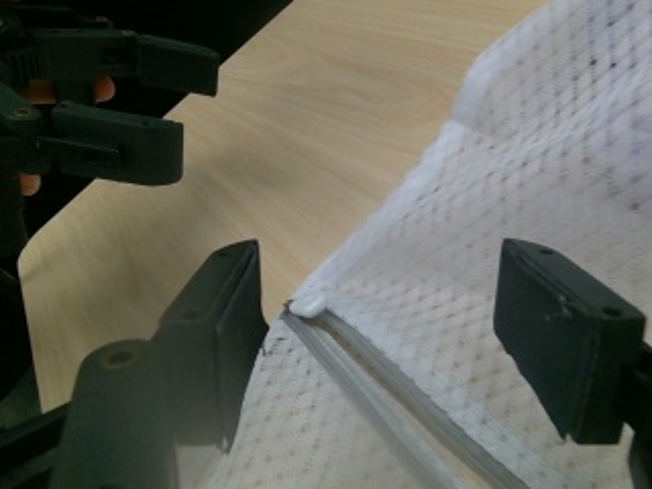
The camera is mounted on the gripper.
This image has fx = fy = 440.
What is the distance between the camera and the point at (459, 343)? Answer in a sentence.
Along the camera's viewing axis, the point at (459, 343) is 0.146m out.
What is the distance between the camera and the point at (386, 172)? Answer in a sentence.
Along the camera's viewing axis, the point at (386, 172) is 0.213m out.
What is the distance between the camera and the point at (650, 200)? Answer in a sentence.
Along the camera's viewing axis, the point at (650, 200) is 0.133m out.
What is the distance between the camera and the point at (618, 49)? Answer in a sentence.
Along the camera's viewing axis, the point at (618, 49) is 0.152m out.
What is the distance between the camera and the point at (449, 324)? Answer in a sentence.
Along the camera's viewing axis, the point at (449, 324) is 0.152m out.
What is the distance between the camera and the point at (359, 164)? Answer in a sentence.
Along the camera's viewing axis, the point at (359, 164) is 0.226m out.
